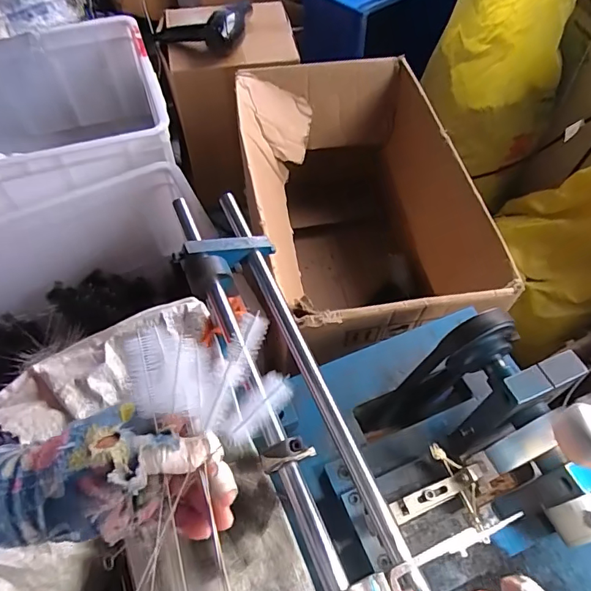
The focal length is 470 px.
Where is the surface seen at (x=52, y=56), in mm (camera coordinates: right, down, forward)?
(-524, -516, 1019)

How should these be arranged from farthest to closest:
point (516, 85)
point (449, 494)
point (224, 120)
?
point (224, 120) > point (516, 85) > point (449, 494)

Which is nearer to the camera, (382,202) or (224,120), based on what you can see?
(382,202)

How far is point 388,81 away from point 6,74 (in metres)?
0.833

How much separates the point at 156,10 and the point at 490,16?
103.1 cm

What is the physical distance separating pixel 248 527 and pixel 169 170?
2.183ft

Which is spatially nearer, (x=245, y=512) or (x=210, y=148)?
(x=245, y=512)

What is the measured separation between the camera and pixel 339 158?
3.067 ft

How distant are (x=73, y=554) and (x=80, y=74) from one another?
1.026 metres

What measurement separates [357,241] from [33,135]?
0.856 m

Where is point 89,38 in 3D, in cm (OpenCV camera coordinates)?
(-44.9, -56.1, 102.9)

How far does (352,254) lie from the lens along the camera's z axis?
97.0cm

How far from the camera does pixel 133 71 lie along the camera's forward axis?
1.109 metres

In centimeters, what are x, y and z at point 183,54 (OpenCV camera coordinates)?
(-26.4, -56.9, 111.4)

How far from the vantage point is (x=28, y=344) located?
84.8cm

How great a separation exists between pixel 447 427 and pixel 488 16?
78.1 centimetres

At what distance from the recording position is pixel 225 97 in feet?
3.663

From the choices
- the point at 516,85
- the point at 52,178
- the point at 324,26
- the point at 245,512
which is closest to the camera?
the point at 245,512

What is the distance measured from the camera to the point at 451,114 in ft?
3.329

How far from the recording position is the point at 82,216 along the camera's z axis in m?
0.877

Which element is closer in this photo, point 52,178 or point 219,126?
point 52,178

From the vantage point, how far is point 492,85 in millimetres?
925

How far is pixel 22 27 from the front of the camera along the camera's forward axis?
0.987 metres
